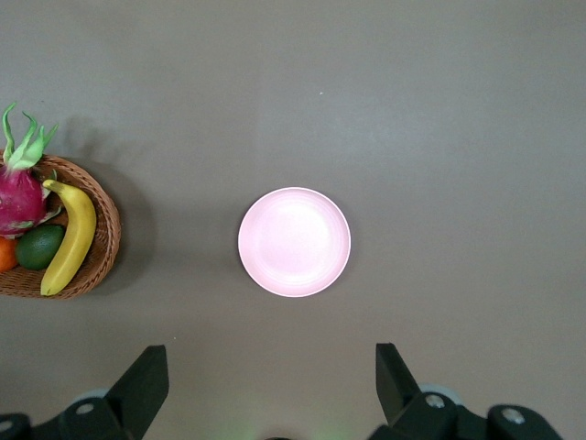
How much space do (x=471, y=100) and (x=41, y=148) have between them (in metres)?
0.689

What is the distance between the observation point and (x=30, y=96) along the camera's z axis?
0.613 metres

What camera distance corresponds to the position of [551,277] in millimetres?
646

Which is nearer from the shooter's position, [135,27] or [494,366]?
[135,27]

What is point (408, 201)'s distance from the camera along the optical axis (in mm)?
630

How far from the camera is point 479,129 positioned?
0.608 meters

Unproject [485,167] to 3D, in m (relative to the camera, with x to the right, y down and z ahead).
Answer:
(0.334, -0.095, 0.618)

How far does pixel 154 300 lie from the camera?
66.9cm

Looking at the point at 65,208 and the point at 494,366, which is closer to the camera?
the point at 65,208

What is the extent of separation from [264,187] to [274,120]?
117mm

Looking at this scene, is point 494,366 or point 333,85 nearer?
point 333,85

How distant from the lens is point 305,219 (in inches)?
24.87

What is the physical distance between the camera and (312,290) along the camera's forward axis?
0.641 meters

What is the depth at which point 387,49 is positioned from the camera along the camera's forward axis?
1.936ft

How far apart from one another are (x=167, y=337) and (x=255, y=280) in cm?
21.9

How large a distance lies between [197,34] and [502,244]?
64.9 centimetres

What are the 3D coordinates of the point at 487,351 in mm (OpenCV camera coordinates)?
(368, 248, 671)

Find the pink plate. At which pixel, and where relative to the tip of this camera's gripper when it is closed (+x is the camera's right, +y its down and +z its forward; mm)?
(294, 242), offset (9, -22, 475)
